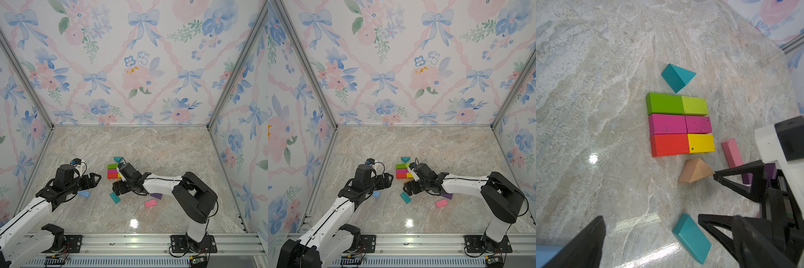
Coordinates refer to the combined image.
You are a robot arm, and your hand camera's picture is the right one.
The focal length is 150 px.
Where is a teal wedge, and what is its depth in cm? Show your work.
Position in the image: (677, 77)
Edges: (667, 65), (686, 84)
Size in pixels = sqrt((686 - 667)^2 + (84 - 65)^2) = 27 px
Actual size: about 4.2 cm
Depth = focal length * actual size / size in pixels = 150 * 4.2 / 27 = 23.3 cm
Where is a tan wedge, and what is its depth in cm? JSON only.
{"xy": [694, 172], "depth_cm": 21.8}
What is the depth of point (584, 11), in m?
0.209
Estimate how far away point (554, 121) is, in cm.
16.4
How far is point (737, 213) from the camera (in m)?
0.292
